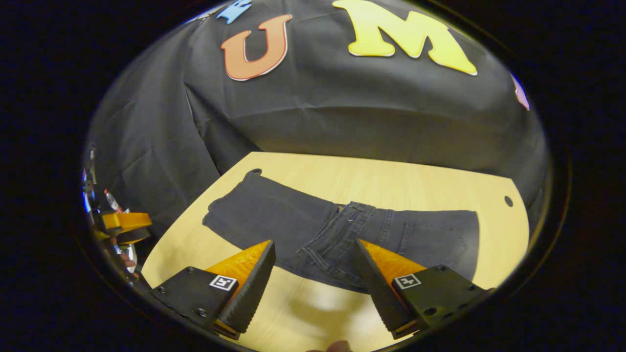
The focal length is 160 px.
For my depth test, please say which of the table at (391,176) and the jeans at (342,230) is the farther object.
My answer is the table.
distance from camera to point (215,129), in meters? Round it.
It's about 0.51 meters away.
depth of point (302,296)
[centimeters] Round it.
The camera is 18 centimeters from point (302,296).
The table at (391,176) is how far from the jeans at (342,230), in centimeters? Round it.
Best guess: 23 centimeters.
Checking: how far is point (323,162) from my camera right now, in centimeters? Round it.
Its depth is about 48 centimeters.
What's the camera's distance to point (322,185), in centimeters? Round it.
It's about 39 centimeters away.
